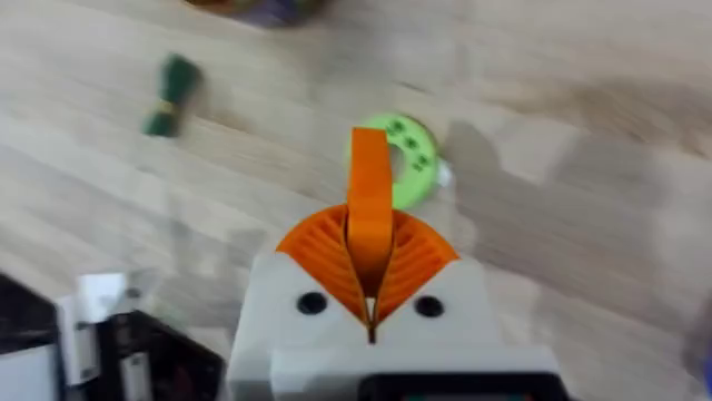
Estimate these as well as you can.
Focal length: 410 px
Pixel (553, 149) appears at a camera distance of 35.0 cm.
Seen from the camera, pixel (312, 207) lies at a depth of 44.5 cm.
Of pixel (55, 247) and pixel (465, 194), the one nearer the lens is pixel (465, 194).
